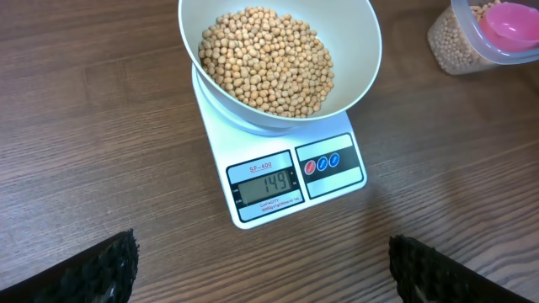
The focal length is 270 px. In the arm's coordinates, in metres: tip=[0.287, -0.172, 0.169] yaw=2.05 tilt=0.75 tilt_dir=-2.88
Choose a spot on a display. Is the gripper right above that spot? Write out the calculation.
Display: at (258, 188)
Where the gripper would land: (231, 235)
Gap right in the picture ≈ 0.022 m
Gap up in the picture ≈ 0.045 m
Picture right, in the arm's axes = (cos(yaw), sin(yaw)) = (cos(2.05), sin(2.05)) = (-0.461, 0.887)
Picture up, in the arm's axes = (-sin(yaw), cos(yaw)) = (-0.887, -0.461)
Move = gap right · picture right + gap up · picture up = 0.022 · (-0.461, 0.887) + 0.045 · (-0.887, -0.461) = (-0.050, -0.001) m
Goal = tip + move = (0.287, -0.172) + (-0.050, -0.001) = (0.237, -0.173) m
Length of the move = √((-0.050)² + (-0.001)²) = 0.050 m
Lined up (within 0.02 m)? 0.050 ≥ 0.02, so no
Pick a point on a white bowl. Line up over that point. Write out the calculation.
White bowl: at (343, 20)
Where the gripper would land: (231, 235)
Gap right in the picture ≈ 0.092 m
Gap up in the picture ≈ 0.203 m
Picture right, in the arm's axes = (cos(yaw), sin(yaw)) = (cos(2.05), sin(2.05)) = (-0.461, 0.887)
Picture up, in the arm's axes = (-sin(yaw), cos(yaw)) = (-0.887, -0.461)
Move = gap right · picture right + gap up · picture up = 0.092 · (-0.461, 0.887) + 0.203 · (-0.887, -0.461) = (-0.222, -0.012) m
Goal = tip + move = (0.287, -0.172) + (-0.222, -0.012) = (0.065, -0.184) m
Length of the move = √((-0.222)² + (-0.012)²) = 0.222 m
Already lined up (within 0.02 m)? 0.222 ≥ 0.02, so no
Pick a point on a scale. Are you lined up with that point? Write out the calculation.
Scale: at (289, 168)
Where the gripper would land: (231, 235)
Gap right in the picture ≈ 0.052 m
Gap up in the picture ≈ 0.065 m
Picture right, in the arm's axes = (cos(yaw), sin(yaw)) = (cos(2.05), sin(2.05)) = (-0.461, 0.887)
Picture up, in the arm's axes = (-sin(yaw), cos(yaw)) = (-0.887, -0.461)
Move = gap right · picture right + gap up · picture up = 0.052 · (-0.461, 0.887) + 0.065 · (-0.887, -0.461) = (-0.082, 0.016) m
Goal = tip + move = (0.287, -0.172) + (-0.082, 0.016) = (0.205, -0.156) m
Length of the move = √((-0.082)² + 0.016²) = 0.084 m
Lined up (within 0.02 m)? 0.084 ≥ 0.02, so no
